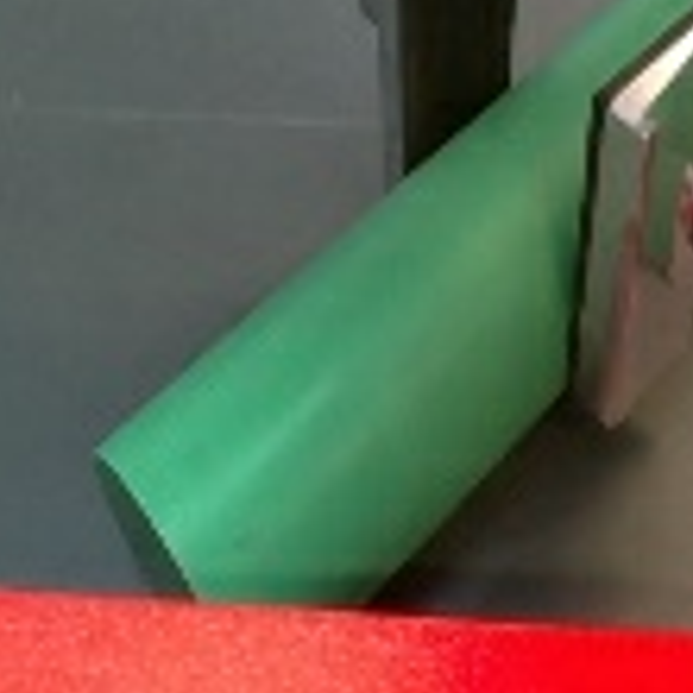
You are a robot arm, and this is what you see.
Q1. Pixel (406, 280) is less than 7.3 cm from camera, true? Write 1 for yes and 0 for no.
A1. 0

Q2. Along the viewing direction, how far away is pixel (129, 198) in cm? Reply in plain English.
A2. It's about 18.5 cm away.

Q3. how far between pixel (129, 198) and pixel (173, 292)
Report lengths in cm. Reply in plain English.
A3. Just about 2.0 cm.

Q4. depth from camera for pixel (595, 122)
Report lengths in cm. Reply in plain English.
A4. About 11.7 cm.

